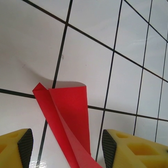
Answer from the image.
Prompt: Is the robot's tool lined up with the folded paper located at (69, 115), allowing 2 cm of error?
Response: no

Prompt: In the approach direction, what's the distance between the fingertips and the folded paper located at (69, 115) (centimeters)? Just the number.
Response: 7.6

